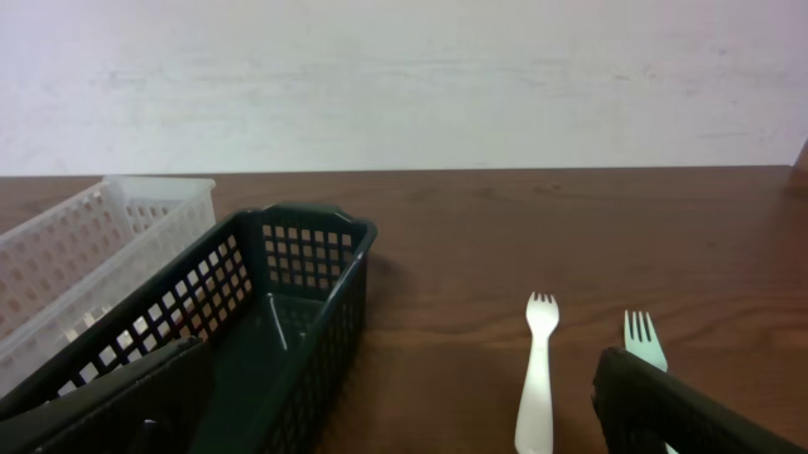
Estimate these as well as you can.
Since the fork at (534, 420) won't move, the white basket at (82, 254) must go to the right in the image to meet it.
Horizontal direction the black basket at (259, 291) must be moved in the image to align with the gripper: right.
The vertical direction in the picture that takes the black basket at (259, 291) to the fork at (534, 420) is down.
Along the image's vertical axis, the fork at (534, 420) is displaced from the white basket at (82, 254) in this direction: down.
